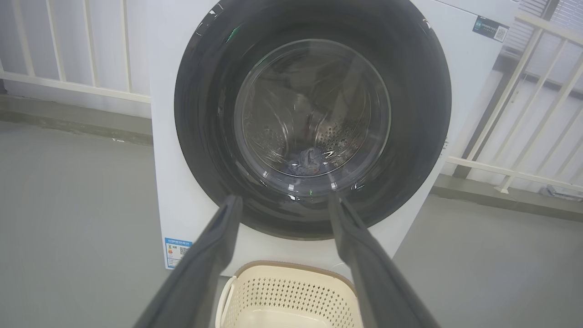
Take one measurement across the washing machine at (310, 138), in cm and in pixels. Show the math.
True span ≈ 57.4 cm
Opposite edges: (153, 138), (455, 138)
Span in pixels = 455 - 153 = 302 px
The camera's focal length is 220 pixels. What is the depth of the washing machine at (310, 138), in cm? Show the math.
Depth = focal length · true span / span in pixels = 220 · 57.4 / 302 = 41.8 cm
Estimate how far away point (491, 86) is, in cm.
109.4
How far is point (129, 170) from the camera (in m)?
0.92
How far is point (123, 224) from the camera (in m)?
0.67
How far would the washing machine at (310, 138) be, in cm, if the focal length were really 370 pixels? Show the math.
Depth = focal length · true span / span in pixels = 370 · 57.4 / 302 = 70.3 cm
